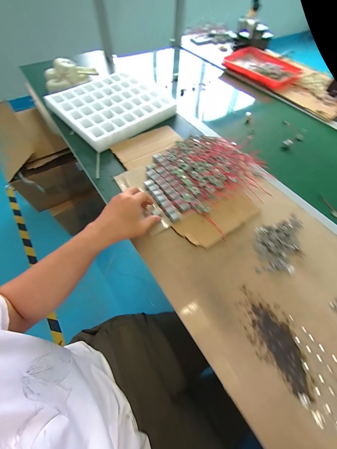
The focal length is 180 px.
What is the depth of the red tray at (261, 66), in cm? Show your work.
Endpoints: (231, 53), (294, 83)
Physical size ≈ 31.7 cm
Apparent size = sqrt((294 - 231)^2 + (83 - 53)^2) = 70 px
Distance = focal length * physical size / apparent size = 180 * 31.7 / 70 = 81.5 cm
